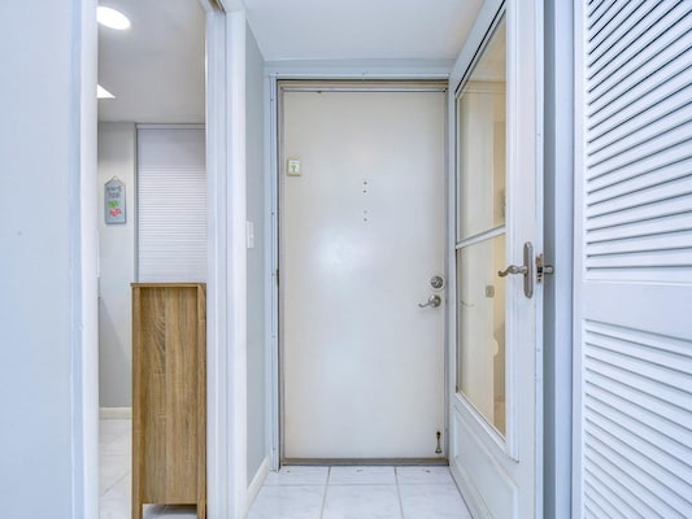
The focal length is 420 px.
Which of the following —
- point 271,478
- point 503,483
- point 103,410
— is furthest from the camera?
point 103,410

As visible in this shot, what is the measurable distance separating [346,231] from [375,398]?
3.17 ft

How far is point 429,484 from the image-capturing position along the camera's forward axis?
2.11 m

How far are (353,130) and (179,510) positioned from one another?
2.08 meters

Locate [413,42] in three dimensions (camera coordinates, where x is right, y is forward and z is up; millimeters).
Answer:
(350, 2162, 1113)

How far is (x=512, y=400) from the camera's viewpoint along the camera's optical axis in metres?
1.24

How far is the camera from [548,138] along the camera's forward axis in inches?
46.0

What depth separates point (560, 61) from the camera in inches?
43.9

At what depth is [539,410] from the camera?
1109 millimetres

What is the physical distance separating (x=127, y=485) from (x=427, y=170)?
7.42 feet

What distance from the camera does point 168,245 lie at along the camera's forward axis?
131 inches

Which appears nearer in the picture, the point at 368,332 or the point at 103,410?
the point at 368,332

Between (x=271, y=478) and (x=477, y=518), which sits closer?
(x=477, y=518)

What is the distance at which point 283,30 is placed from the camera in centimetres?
208

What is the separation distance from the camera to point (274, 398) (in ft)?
7.66

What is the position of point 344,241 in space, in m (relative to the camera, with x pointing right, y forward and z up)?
(0.00, 2.43, 0.10)

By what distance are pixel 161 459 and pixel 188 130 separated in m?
2.40

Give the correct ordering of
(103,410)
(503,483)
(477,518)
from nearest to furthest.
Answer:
(503,483) → (477,518) → (103,410)

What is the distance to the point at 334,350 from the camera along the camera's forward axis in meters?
2.42

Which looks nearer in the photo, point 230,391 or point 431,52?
point 230,391

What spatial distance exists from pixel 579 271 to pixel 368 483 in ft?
5.40

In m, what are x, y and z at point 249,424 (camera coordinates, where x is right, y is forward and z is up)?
(-0.44, 2.01, -0.77)

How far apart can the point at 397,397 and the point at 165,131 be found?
2.60m
